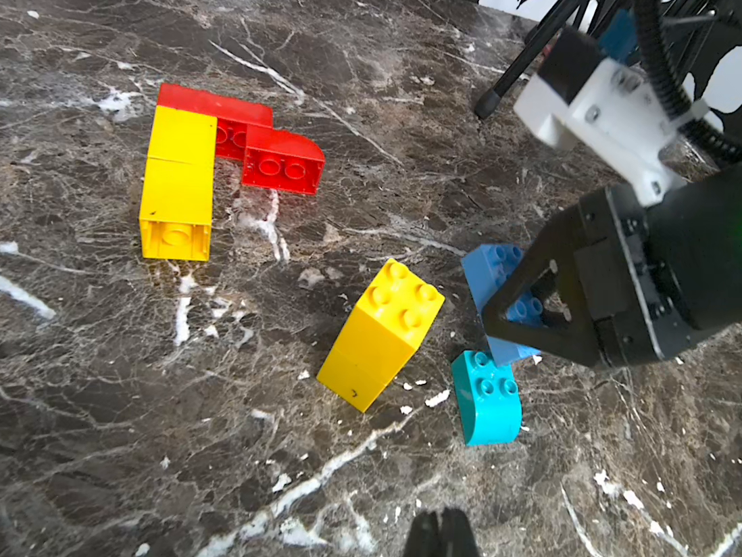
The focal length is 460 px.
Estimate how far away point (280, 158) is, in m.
0.289
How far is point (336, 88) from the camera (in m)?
0.384
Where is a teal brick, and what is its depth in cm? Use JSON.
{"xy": [484, 398], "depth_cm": 25.8}
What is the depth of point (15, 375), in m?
0.193
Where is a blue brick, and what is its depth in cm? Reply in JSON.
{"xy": [490, 271], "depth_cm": 26.0}
